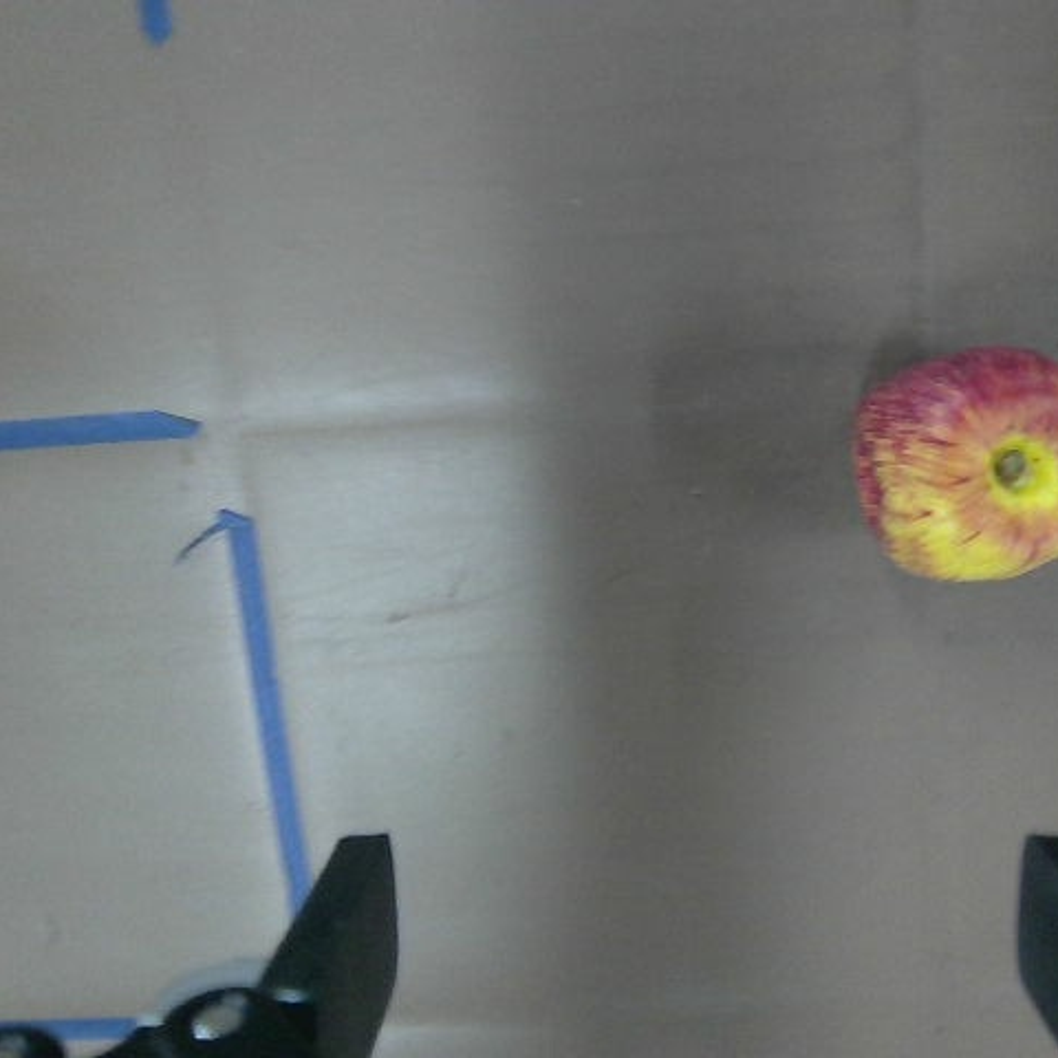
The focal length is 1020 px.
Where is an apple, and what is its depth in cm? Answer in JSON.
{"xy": [984, 446], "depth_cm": 31.6}
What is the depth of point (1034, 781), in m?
0.430
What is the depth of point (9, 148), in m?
0.383
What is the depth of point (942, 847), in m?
0.438
